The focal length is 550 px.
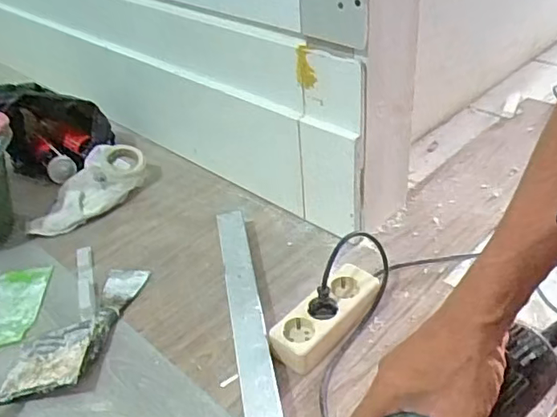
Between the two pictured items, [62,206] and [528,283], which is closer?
[528,283]

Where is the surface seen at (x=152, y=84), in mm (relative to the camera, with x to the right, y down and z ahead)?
(-225, -221, 984)

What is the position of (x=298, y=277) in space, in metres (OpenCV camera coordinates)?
(0.028, 0.093, 0.750)

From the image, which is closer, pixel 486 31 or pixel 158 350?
pixel 158 350

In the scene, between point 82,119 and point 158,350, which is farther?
point 82,119

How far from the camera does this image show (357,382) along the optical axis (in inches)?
24.30

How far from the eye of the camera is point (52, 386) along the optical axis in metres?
0.607

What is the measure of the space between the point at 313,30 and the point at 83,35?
55.4 centimetres

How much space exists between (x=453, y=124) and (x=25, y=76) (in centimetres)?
96.5

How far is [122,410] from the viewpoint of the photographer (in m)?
0.612

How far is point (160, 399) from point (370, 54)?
0.459 m

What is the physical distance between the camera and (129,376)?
645mm

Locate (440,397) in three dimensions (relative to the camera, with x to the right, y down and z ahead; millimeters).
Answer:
(105, 122, 358)

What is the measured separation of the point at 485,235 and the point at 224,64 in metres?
0.458

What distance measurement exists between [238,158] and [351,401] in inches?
16.86

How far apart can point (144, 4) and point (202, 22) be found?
5.27 inches

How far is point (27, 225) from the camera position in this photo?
0.857 metres

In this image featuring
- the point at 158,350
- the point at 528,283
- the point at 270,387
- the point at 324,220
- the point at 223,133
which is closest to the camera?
the point at 528,283

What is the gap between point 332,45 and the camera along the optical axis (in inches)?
26.00

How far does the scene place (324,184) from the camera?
0.785 meters

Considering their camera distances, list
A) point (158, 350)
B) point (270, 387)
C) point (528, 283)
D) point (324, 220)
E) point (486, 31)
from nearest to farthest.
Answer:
point (528, 283)
point (270, 387)
point (158, 350)
point (324, 220)
point (486, 31)

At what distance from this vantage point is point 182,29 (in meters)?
0.822

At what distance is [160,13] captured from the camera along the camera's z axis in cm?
84.1
